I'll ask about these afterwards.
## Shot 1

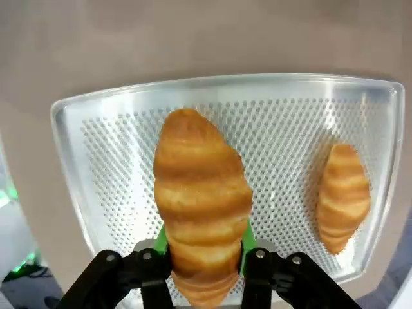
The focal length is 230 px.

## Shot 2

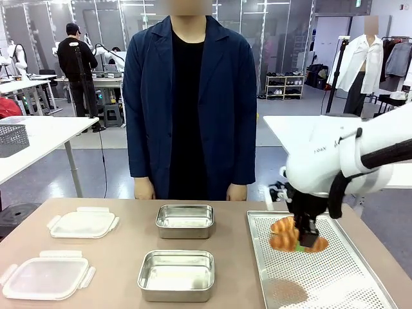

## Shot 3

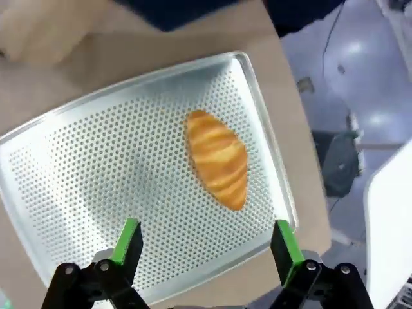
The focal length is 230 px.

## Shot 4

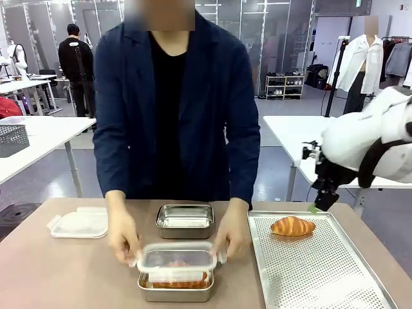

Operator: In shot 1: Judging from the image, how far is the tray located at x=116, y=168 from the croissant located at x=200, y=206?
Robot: about 16.1cm
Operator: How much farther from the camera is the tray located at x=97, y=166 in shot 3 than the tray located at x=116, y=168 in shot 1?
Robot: 4.8cm
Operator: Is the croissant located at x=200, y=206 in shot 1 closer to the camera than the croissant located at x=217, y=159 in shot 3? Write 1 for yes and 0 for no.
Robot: 1
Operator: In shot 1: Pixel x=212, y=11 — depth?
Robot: about 18.8cm
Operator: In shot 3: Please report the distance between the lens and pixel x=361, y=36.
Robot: about 161.8cm
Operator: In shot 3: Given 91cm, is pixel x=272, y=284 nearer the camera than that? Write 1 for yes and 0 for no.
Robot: 1
